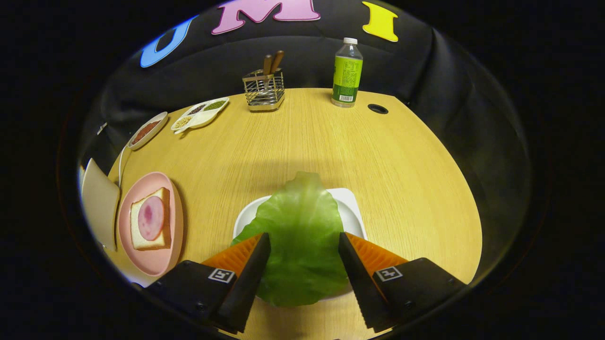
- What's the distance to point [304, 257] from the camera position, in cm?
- Maybe 12.6 cm.
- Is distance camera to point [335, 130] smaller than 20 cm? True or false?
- false
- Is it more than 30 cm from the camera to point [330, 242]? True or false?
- false
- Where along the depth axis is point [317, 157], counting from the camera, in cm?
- Roughly 22.7 cm.
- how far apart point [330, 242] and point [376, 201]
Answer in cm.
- The distance is about 8.4 cm.
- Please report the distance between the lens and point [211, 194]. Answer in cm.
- Around 18.5 cm.
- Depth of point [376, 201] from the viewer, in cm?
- Around 17.7 cm.
